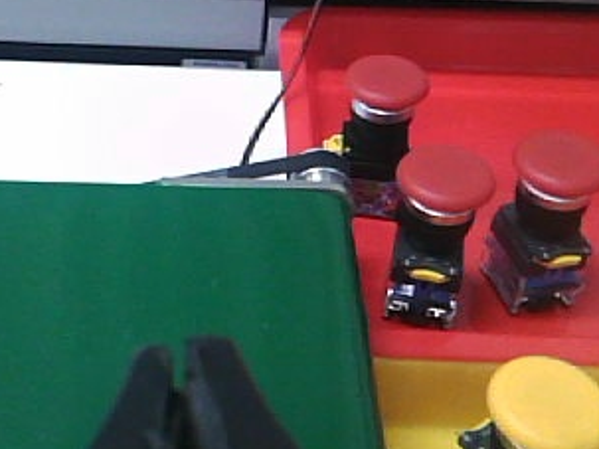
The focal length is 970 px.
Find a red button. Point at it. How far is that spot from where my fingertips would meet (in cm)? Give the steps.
Where the fingertips would meet: pixel (198, 420), depth: about 11.7 cm
Red button: pixel (449, 180), depth: about 38.3 cm
Ahead = object depth - fingertip depth = 38.3 - 11.7 = 26.6 cm
Right of the fingertips: about 10.5 cm
Down from the fingertips: about -2.1 cm
Straight-line distance = sqrt(ahead^2 + right^2 + down^2) = sqrt(26.6^2 + 10.5^2 + (-2.1)^2) = 28.7 cm
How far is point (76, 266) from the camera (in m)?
0.359
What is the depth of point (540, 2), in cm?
54.3
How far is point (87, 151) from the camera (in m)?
0.518
